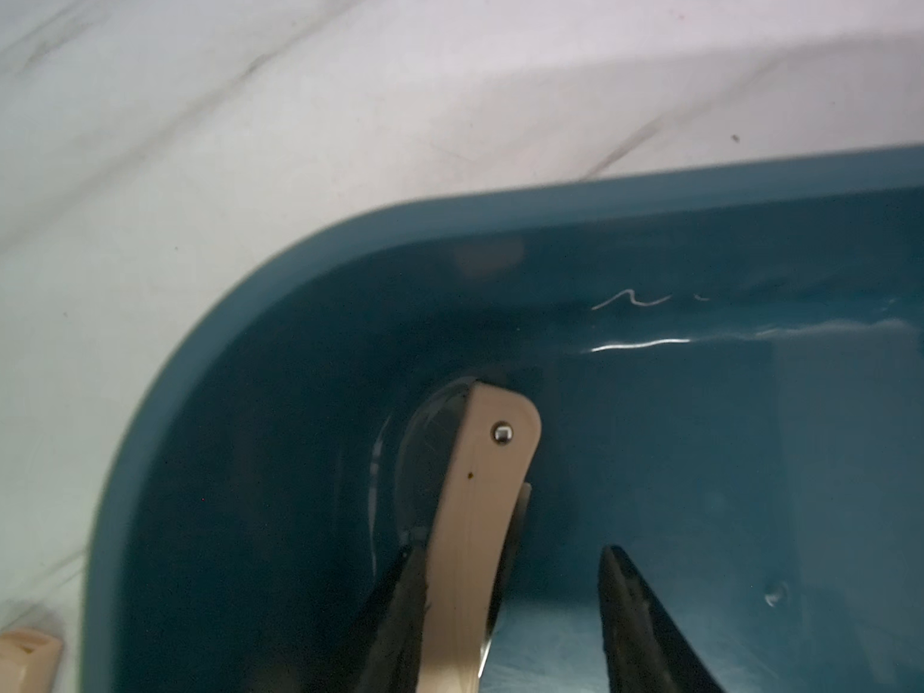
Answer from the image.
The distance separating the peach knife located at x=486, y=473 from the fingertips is 2 cm.
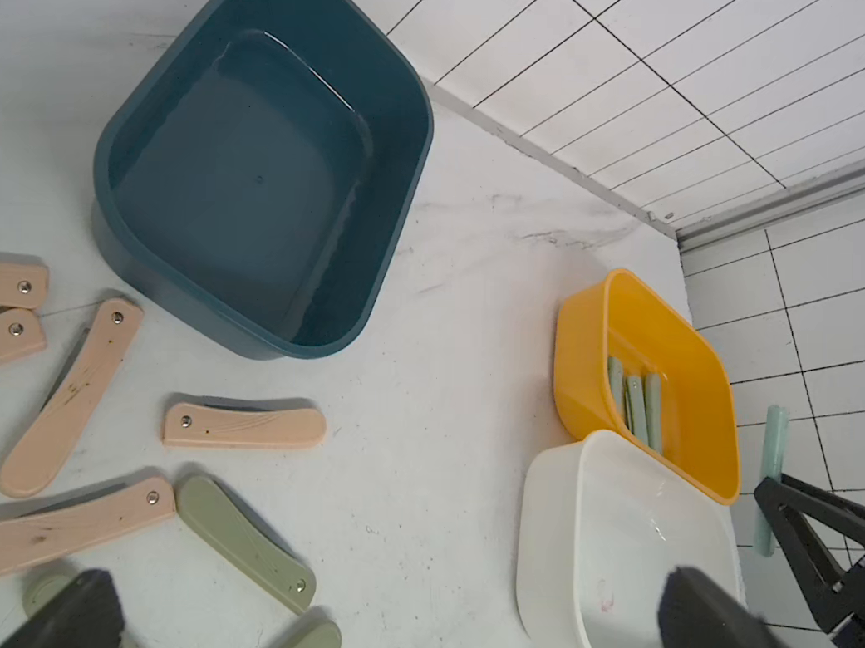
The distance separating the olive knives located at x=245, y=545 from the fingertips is 24 cm.
